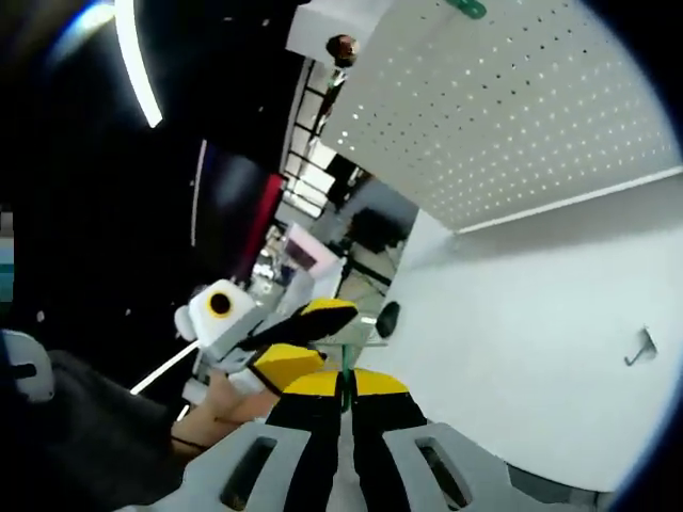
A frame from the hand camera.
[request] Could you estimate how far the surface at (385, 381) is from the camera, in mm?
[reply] Approx. 90 millimetres.
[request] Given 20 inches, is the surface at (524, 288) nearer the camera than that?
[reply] Yes.
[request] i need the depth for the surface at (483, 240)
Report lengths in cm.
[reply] Approx. 39.4 centimetres.
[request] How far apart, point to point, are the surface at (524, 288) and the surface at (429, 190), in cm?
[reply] Approx. 25.3 centimetres.
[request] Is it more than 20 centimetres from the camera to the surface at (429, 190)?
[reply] Yes.
